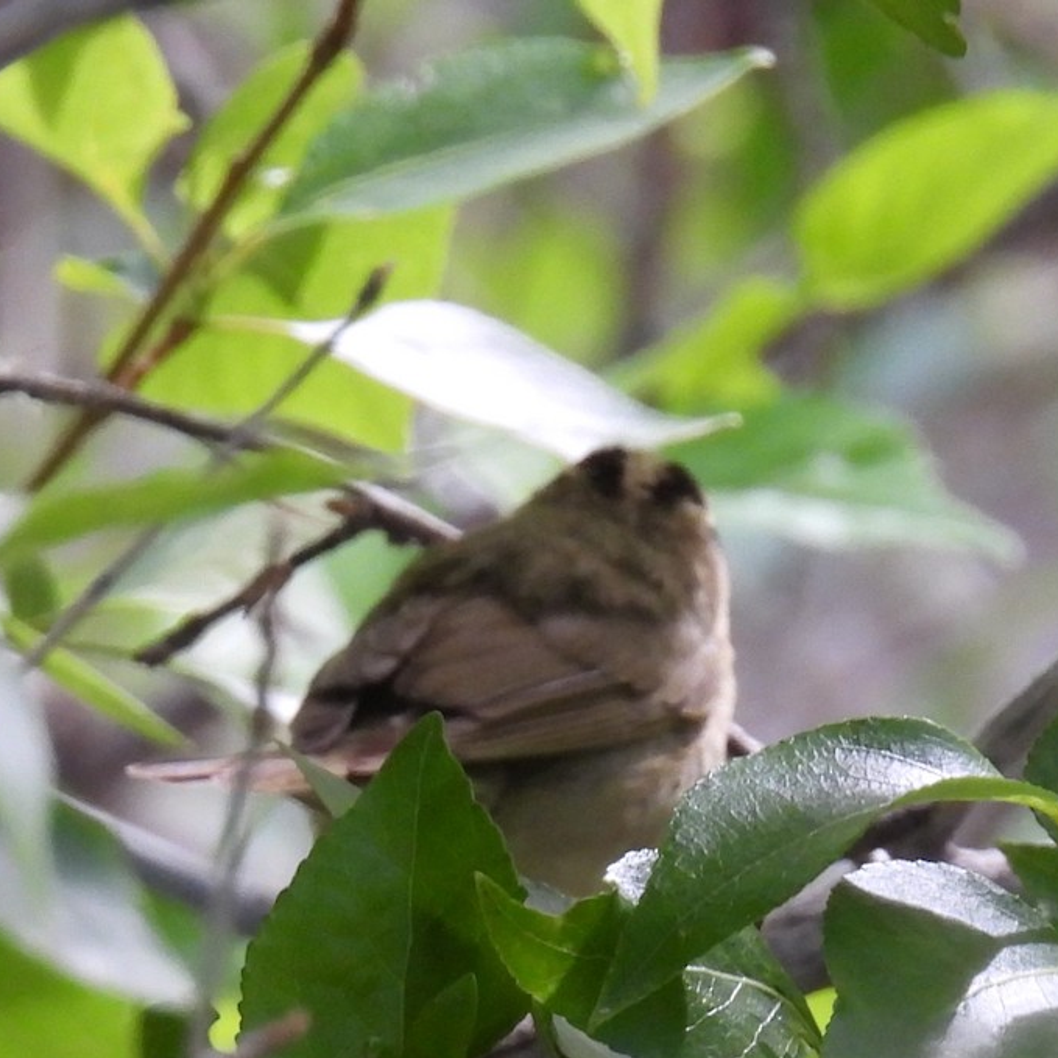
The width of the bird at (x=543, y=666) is six centimetres.
